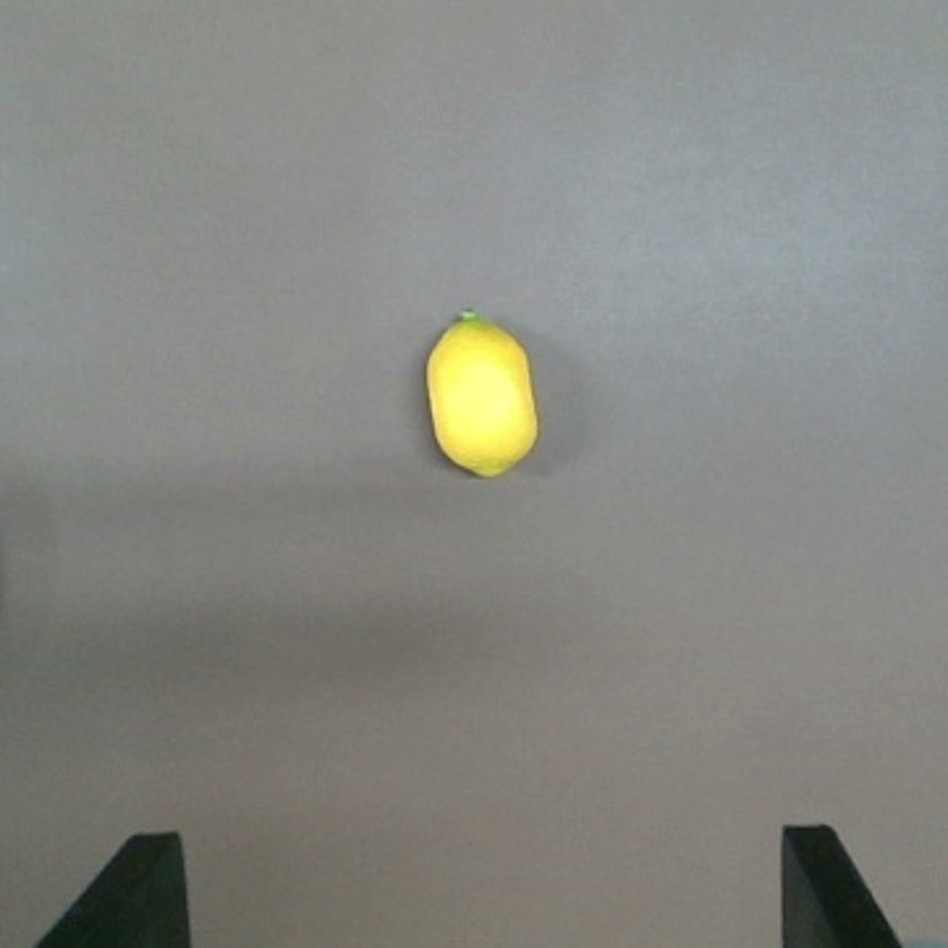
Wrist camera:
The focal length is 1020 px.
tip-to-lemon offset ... 0.024 meters left, 0.073 meters up, 0.385 meters forward
